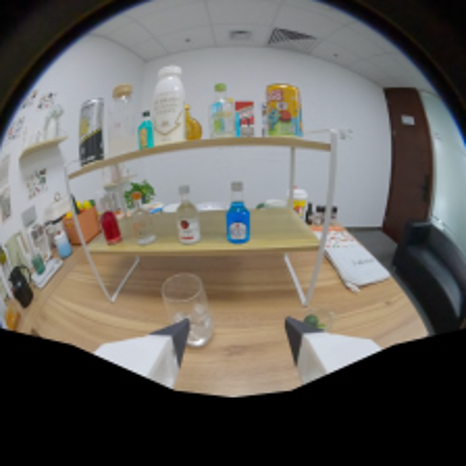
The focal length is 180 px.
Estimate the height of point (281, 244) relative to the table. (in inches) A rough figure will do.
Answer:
6
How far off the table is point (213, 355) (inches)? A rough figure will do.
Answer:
0
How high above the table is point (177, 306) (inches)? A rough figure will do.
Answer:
5
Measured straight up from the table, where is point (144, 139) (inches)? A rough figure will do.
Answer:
14
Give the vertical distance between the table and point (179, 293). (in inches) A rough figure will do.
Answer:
4
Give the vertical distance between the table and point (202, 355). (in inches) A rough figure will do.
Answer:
0
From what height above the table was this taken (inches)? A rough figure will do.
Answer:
12
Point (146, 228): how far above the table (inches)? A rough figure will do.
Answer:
8
